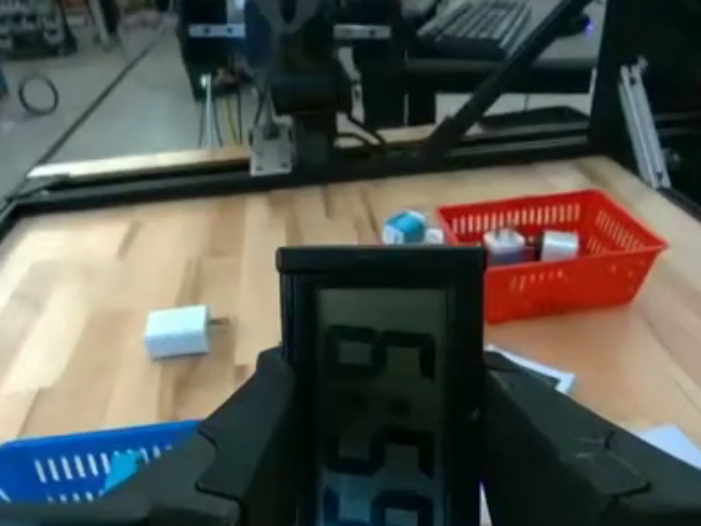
- object width the white charger block at (173, 334): 1.8 inches.
- the digit display at (378, 479)-the blue tray at (48, 468) closer to camera: The digit display.
